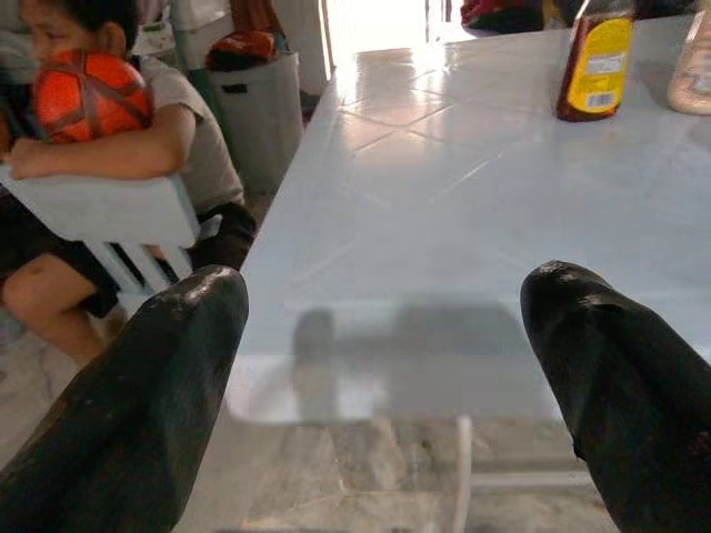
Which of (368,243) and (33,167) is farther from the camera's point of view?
(33,167)

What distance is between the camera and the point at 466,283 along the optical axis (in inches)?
8.81

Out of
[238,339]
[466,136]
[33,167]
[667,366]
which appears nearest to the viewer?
[667,366]

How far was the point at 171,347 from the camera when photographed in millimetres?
67

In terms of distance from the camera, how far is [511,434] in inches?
37.17

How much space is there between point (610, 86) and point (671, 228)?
0.191m

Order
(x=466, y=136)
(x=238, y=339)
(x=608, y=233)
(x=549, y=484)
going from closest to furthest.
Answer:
(x=238, y=339) → (x=608, y=233) → (x=466, y=136) → (x=549, y=484)

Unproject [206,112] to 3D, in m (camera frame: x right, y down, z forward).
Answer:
(-0.311, -0.316, 0.910)

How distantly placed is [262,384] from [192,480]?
0.412 ft

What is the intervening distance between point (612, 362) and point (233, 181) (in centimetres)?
100.2

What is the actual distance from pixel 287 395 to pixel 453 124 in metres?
0.325

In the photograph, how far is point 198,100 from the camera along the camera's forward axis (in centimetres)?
83.3

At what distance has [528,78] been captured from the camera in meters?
0.545

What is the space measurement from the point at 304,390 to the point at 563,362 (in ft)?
0.449

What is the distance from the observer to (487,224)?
0.881ft

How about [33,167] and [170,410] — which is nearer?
[170,410]

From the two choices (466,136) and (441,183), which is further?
(466,136)

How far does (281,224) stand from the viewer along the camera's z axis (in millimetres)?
297

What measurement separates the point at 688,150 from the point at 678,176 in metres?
0.051

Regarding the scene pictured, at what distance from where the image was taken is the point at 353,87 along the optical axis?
59.7 centimetres

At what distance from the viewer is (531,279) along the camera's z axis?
100 mm

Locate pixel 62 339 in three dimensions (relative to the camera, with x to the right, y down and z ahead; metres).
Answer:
(-0.609, 0.146, 0.920)

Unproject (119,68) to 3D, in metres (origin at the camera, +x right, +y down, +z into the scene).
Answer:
(-0.389, -0.325, 0.724)
